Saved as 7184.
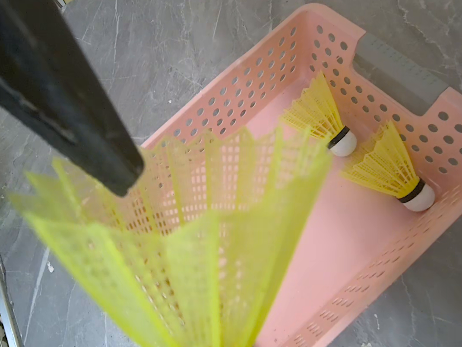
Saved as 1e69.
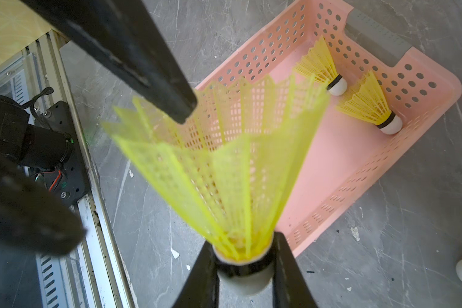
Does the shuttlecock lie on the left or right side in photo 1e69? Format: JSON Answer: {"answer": "right"}
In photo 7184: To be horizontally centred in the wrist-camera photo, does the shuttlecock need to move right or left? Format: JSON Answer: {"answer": "left"}
